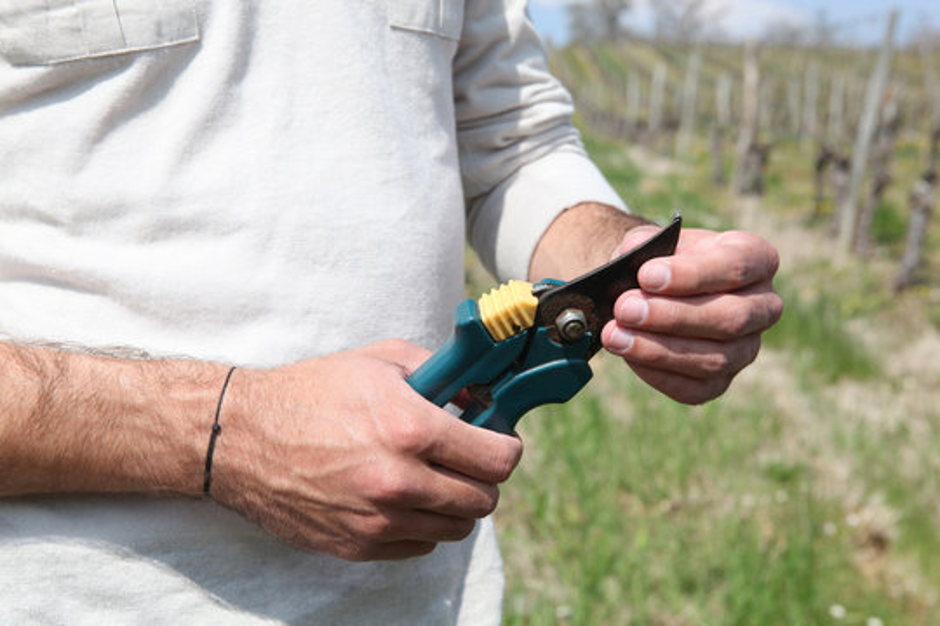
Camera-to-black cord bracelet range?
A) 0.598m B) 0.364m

A)

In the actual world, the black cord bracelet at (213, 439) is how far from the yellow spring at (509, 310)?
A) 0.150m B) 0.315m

A)

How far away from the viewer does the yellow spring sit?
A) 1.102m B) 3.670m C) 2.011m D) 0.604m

D)

